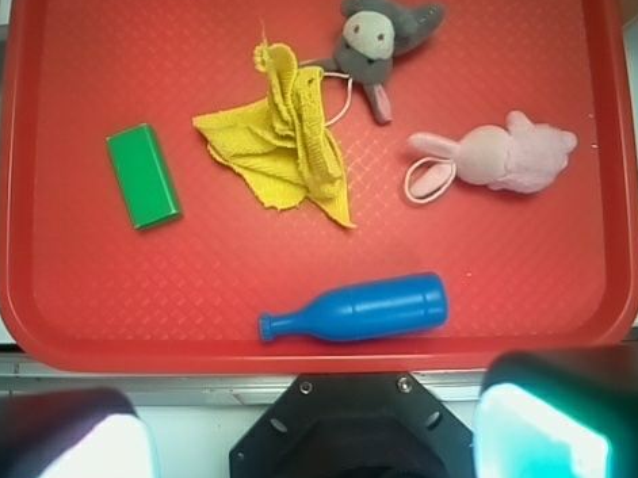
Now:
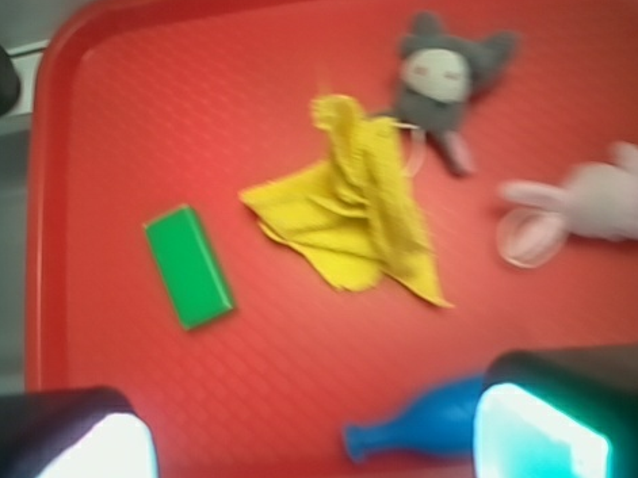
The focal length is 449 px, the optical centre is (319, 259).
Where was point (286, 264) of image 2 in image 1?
[226, 182]
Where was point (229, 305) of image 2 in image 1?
[176, 212]
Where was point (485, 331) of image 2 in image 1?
[383, 252]
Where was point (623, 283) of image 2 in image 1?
[499, 226]
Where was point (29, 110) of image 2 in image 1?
[5, 22]
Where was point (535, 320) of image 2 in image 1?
[424, 247]
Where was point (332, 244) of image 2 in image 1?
[266, 169]
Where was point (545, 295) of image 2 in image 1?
[434, 229]
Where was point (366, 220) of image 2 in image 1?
[295, 151]
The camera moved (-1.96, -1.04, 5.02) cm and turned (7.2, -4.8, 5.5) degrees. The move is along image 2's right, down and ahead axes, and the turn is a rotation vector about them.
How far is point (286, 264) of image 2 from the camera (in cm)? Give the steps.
Match in image 1: (226, 182)
Lens distortion: small
Corrected for the turn = (226, 182) rotated by (-7.2, 4.8, -5.5) degrees = (261, 247)
Disparity in x = 261 - 286 = -25 px
Pixels from centre = 261 - 319 = -58 px
Depth = (focal length * move right - pixels from centre * move ahead) / disparity = (449 * (-1.96) - (-58) * 5.02) / (-25) = (-880.04 - (-291.16)) / (-25) = -588.88 / (-25) = 23.6 cm
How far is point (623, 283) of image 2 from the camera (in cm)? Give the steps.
Match in image 1: (499, 226)
Lens distortion: too large to triangulate
Depth: about 21.9 cm
